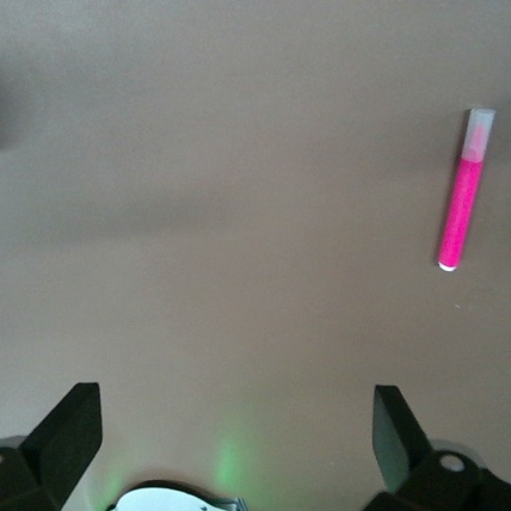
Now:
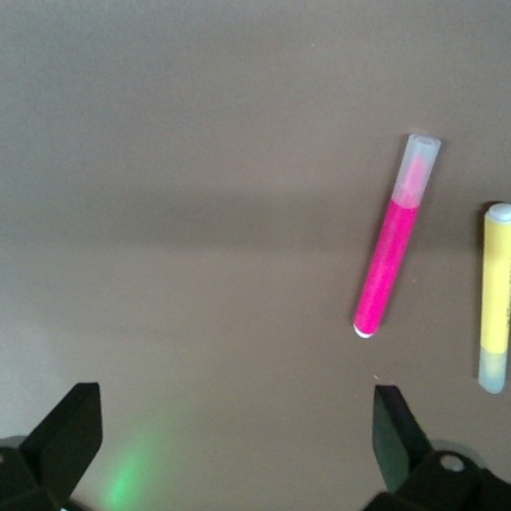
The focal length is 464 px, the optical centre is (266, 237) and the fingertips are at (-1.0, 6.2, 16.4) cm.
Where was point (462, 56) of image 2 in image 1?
[502, 48]
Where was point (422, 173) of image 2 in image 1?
[483, 135]
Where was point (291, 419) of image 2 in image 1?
[389, 358]
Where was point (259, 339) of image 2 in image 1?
[361, 292]
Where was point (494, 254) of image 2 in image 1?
out of view
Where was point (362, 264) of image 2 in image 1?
[441, 213]
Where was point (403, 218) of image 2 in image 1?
[472, 171]
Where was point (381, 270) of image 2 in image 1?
[459, 215]
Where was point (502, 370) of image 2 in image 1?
out of view
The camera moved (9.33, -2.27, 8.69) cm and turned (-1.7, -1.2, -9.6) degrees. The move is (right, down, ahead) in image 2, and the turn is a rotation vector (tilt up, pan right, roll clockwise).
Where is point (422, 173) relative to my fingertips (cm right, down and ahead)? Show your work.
Same point in image 1: (483, 135)
Lens distortion: small
With the camera's turn undone = (483, 135) rotated by (1.7, 1.2, 9.6) degrees = (512, 159)
Parallax in x = 512 - 422 = 90 px
Pixels from centre = 512 - 266 = 246 px
Depth = (focal length * move right - pixels from centre * move ahead) / parallax = (464 * 9.33 - 246 * 8.69) / 90 = (4329.12 - 2137.74) / 90 = 2191.38 / 90 = 24.3 cm
Right of the camera = (x - centre x) * depth / focal length = (422 - 266) * 24.3 / 464 = 8.2 cm
Down from the camera = (y - centre y) * depth / focal length = (173 - 237) * 24.3 / 464 = -3.4 cm
From the fingertips = (right, down, depth) - fingertips = (8.2, -3.4, 24.3) - (-1.0, 6.2, 16.4) = (9.2, -9.6, 7.9) cm
Between the fingers? no
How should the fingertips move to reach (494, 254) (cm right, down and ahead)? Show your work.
Same point in image 1: out of view, so can't triangulate
Estimated depth ≈ 24.9 cm
Right of the camera ≈ 12.4 cm
Down from the camera ≈ 0.9 cm
From the fingertips = (right, down, depth) - fingertips = (12.4, 0.9, 24.9) - (-1.0, 6.2, 16.4) = (13.4, -5.3, 8.5) cm
Between the fingers? no
